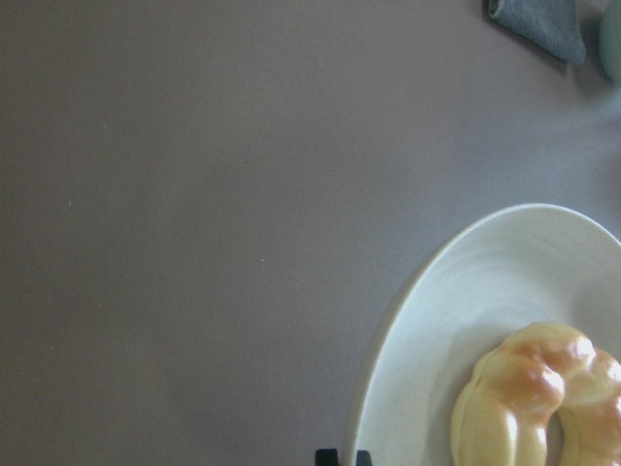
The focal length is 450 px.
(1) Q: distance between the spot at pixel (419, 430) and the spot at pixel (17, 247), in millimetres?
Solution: roughly 194 millimetres
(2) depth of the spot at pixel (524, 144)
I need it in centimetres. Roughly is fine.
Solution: roughly 40 centimetres
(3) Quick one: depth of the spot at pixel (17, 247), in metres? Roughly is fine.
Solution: roughly 0.21 metres
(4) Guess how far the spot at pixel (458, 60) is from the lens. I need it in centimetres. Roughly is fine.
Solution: roughly 37 centimetres
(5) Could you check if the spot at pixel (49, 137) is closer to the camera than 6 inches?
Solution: no
